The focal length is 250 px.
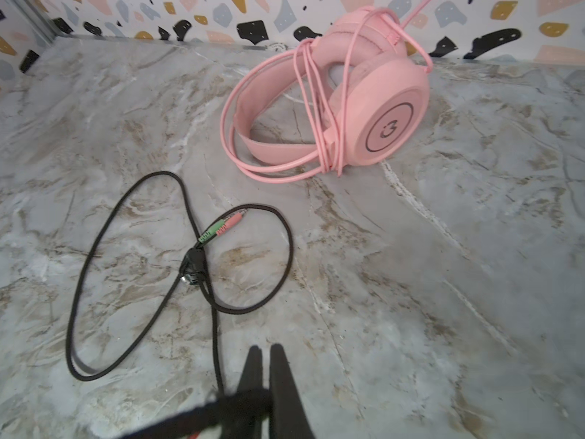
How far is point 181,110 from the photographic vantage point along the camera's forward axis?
368 mm

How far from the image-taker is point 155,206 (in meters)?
0.304

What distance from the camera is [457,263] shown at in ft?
0.817

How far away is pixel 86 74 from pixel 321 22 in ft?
1.485

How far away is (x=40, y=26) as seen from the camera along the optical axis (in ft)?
1.656

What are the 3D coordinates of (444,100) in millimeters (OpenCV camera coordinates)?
(185, -138, 325)

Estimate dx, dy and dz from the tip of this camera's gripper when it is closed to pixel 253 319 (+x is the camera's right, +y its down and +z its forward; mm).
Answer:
(-28, 44, 148)

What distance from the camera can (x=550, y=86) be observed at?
319 millimetres

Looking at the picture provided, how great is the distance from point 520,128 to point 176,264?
16.11 inches

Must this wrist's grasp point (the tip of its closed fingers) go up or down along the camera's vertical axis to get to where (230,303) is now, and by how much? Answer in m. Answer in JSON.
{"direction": "down", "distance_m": 0.031}

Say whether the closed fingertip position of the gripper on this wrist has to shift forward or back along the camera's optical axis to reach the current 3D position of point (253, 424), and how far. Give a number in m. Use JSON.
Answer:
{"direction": "back", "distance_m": 0.034}

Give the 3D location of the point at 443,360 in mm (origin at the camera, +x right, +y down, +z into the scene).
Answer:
(123, 109, 219)

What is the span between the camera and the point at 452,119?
314mm

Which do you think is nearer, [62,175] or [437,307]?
[437,307]

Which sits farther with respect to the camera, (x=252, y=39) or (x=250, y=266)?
(x=252, y=39)

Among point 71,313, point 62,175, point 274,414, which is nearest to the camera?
point 274,414

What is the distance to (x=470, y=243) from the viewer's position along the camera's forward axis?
0.836 ft

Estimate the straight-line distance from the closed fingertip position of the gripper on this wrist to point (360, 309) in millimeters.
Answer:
165

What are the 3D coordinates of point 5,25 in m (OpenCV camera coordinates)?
(-0.624, -0.395, 0.464)

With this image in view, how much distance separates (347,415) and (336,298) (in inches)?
3.41

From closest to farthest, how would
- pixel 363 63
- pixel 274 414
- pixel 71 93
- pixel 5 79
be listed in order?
1. pixel 274 414
2. pixel 363 63
3. pixel 71 93
4. pixel 5 79

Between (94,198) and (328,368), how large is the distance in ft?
1.173

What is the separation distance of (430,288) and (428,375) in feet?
0.222

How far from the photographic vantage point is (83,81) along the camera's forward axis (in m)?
0.429

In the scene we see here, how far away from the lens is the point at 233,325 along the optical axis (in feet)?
0.791

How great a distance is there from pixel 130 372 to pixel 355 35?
0.364m

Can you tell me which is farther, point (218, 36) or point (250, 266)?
point (218, 36)
